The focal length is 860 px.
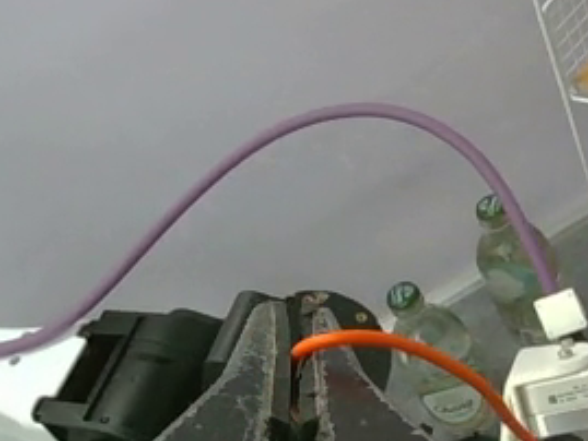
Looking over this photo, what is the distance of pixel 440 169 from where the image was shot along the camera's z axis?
2.864ft

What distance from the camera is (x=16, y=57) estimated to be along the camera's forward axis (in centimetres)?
69.6

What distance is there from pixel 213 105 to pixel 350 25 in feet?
0.467

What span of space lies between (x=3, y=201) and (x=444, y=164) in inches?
16.85

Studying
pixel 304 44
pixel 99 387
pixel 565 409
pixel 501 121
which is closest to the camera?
pixel 565 409

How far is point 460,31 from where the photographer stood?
796 mm

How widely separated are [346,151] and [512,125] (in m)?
0.179

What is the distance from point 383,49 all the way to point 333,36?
2.04 inches

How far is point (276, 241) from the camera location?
2.833 feet

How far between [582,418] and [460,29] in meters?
0.532

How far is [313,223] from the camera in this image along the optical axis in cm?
86.4

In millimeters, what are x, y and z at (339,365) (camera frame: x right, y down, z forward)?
(6, 20, 116)

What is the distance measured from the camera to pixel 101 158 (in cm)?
76.2

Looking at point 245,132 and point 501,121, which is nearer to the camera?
point 245,132

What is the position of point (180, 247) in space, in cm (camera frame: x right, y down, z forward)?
(-11.0, 2.6, 83.7)

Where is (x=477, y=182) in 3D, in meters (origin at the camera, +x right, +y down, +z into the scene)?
(0.193, -0.040, 0.895)

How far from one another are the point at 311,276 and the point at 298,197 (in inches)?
3.93

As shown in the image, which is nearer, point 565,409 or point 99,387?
point 565,409

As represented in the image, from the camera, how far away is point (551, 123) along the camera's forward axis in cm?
88.1

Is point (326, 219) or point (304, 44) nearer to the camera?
point (304, 44)

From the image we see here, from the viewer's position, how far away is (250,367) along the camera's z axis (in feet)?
0.383

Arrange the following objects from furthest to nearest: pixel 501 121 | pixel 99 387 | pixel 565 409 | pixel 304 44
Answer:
1. pixel 501 121
2. pixel 304 44
3. pixel 99 387
4. pixel 565 409

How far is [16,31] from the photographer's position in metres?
0.685
